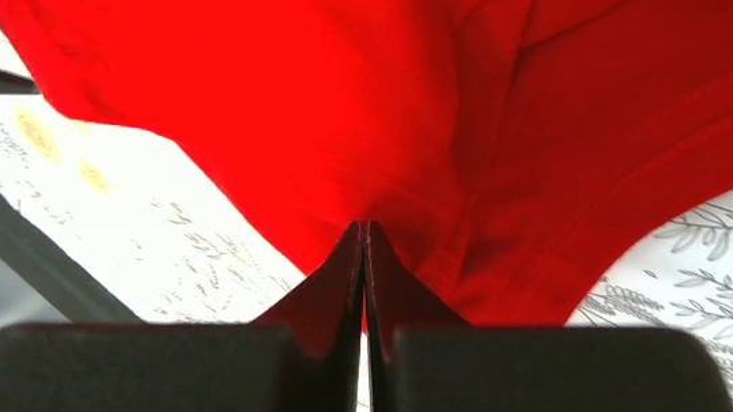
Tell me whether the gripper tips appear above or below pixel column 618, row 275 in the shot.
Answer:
Above
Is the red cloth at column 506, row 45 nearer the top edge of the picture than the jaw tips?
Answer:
Yes
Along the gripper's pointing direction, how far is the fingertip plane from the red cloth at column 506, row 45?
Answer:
0.014 metres
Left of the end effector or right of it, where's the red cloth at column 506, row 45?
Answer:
Right
